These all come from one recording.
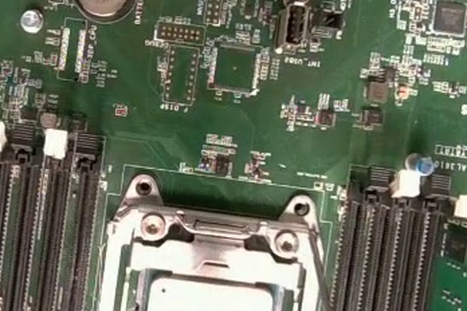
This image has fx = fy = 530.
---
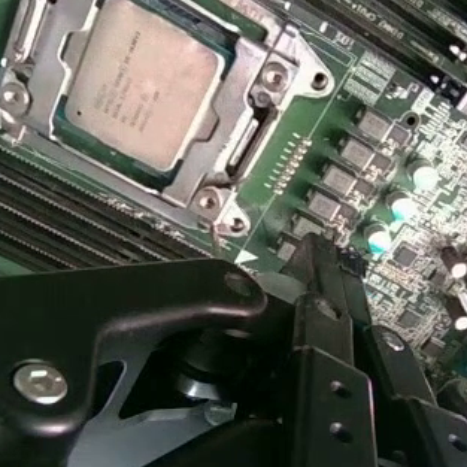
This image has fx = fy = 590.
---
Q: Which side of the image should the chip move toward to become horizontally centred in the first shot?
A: left
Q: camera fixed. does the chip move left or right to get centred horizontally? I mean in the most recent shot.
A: right
